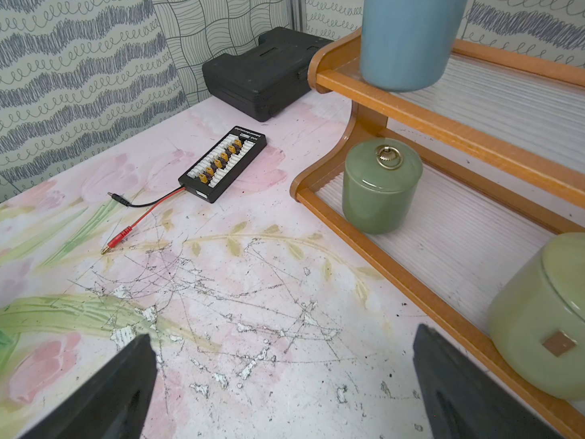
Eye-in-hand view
Q: Sideways adjustment for the sage green canister @ [380, 186]?
A: 91 mm right
Q: Is the black charging board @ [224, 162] still farther away than 570 mm along the line the tool tip is pointing?
A: no
Q: fingertips to the cream canister @ [583, 316] under 80 mm?
A: no
Q: How far does the hand have to reach forward to get level with the sage green canister @ [380, 186]?
A: 169 mm
